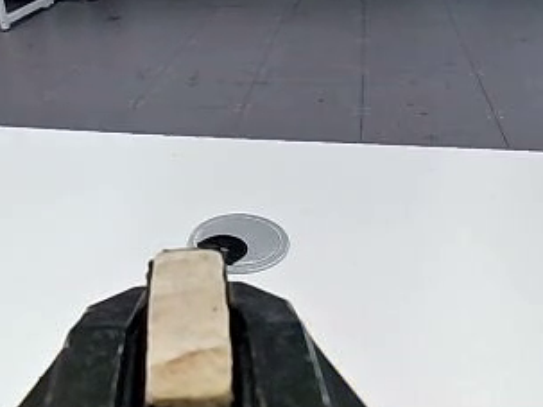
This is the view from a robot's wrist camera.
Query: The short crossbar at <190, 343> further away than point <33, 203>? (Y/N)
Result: N
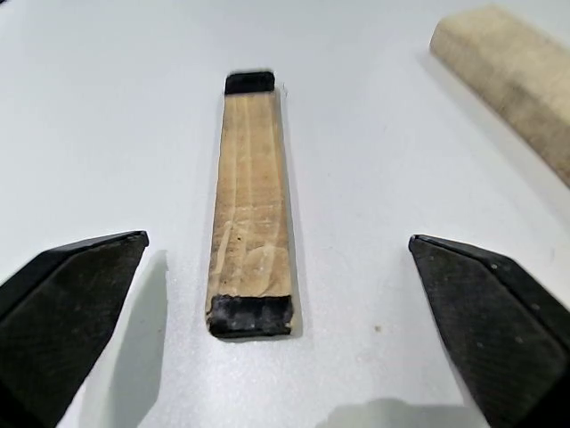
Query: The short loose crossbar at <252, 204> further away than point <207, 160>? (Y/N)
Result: N
